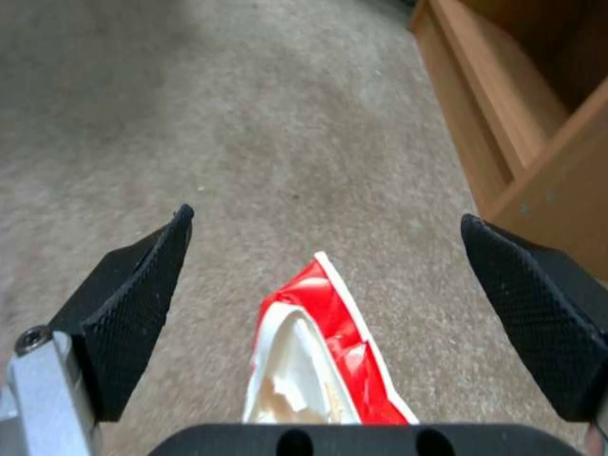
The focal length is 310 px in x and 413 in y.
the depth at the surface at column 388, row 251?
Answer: Somewhere near 12.3 inches.
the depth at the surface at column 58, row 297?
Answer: Somewhere near 7.6 inches.
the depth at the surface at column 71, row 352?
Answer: Somewhere near 2.5 inches.
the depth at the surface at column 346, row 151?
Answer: Somewhere near 14.3 inches.
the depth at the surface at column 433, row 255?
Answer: Somewhere near 13.1 inches.
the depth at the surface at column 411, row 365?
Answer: Somewhere near 10.2 inches.
